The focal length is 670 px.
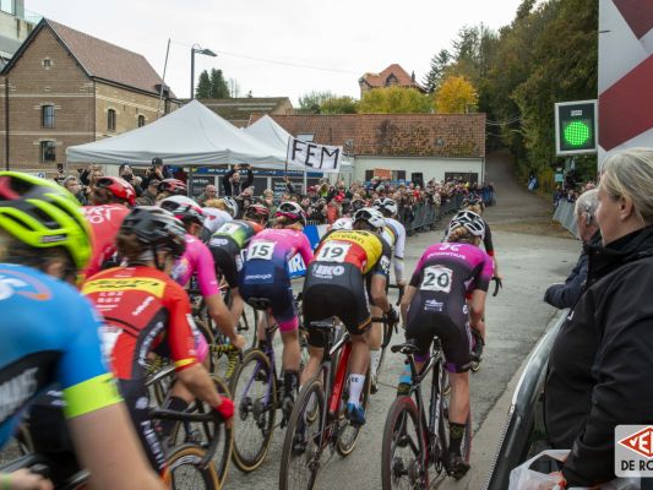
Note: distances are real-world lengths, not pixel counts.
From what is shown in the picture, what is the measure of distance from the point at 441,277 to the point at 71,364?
352 cm

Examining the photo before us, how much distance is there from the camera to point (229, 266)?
717 cm

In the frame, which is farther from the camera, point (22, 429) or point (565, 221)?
point (565, 221)

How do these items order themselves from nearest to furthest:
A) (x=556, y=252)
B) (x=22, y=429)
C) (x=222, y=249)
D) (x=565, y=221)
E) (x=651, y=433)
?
(x=651, y=433) → (x=22, y=429) → (x=222, y=249) → (x=556, y=252) → (x=565, y=221)

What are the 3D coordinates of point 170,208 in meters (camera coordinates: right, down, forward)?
(-1.36, -0.31, 5.83)

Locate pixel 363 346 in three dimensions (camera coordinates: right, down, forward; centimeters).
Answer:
(28, 76, 505)

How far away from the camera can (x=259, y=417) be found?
15.9 feet

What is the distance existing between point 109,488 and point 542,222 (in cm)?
3284

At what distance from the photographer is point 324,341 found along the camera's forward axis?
482cm

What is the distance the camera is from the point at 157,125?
17.7 meters

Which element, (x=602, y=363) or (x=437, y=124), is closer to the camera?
(x=602, y=363)

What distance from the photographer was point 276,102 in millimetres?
75256

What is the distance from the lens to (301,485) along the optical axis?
4.16 m

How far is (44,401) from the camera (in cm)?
205

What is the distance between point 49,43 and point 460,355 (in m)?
51.7

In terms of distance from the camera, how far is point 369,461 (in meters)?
4.98

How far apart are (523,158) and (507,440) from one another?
64.9 metres

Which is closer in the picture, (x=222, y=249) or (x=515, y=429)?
(x=515, y=429)

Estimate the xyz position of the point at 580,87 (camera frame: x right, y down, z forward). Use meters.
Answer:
(12.31, -7.64, 32.43)

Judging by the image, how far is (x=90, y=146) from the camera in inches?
660

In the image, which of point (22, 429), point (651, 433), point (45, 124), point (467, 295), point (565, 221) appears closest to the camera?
point (651, 433)

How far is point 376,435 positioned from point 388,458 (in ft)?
6.19

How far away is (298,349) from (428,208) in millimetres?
23394
